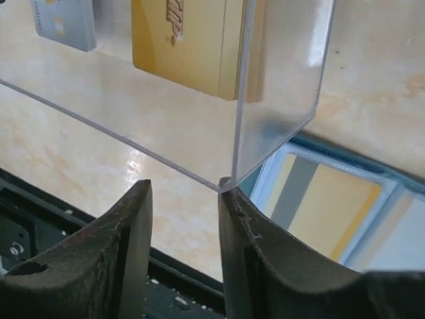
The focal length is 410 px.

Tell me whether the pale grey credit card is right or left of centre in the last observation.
Left

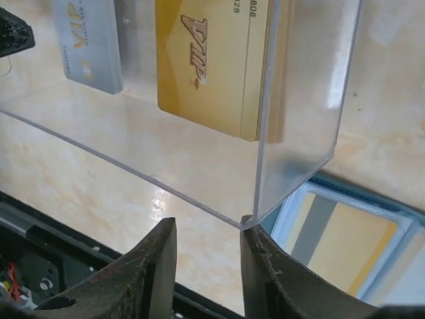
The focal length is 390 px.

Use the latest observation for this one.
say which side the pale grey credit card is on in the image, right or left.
Left

